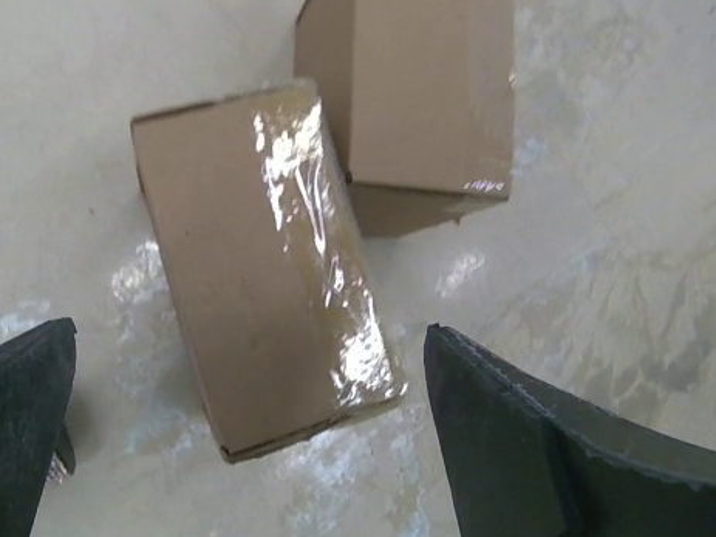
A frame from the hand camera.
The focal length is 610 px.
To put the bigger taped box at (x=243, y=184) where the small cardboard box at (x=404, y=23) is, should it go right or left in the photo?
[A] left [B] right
B
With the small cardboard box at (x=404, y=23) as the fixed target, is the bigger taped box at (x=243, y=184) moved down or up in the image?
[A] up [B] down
A
